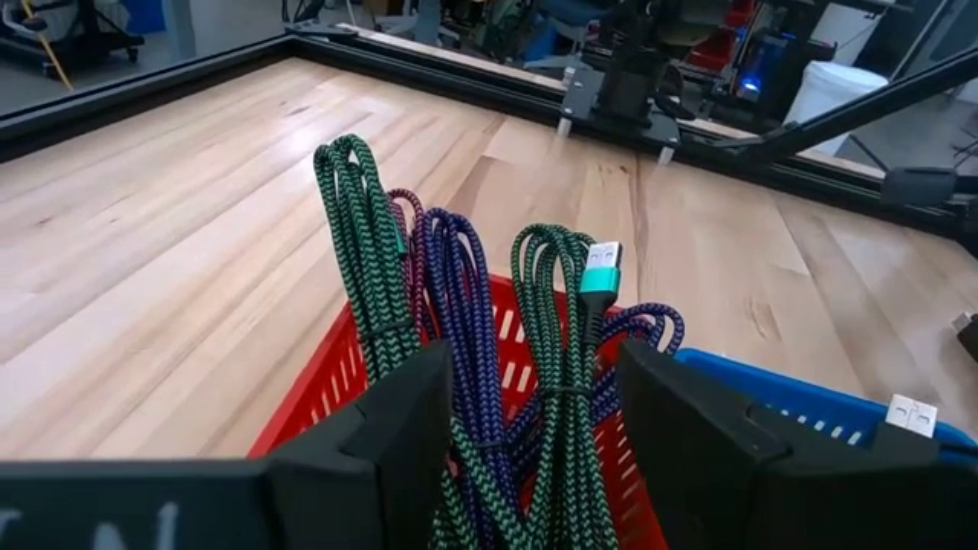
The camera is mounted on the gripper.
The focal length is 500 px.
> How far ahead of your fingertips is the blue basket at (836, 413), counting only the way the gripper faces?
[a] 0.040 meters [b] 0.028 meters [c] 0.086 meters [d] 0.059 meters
d
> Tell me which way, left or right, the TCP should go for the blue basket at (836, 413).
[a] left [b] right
b
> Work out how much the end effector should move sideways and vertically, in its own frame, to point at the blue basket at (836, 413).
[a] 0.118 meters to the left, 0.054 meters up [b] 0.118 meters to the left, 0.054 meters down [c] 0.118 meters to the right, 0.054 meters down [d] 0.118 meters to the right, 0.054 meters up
c
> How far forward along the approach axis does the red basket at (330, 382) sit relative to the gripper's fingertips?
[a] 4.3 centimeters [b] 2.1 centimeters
a
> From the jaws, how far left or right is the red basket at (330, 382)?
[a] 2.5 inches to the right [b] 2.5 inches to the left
b
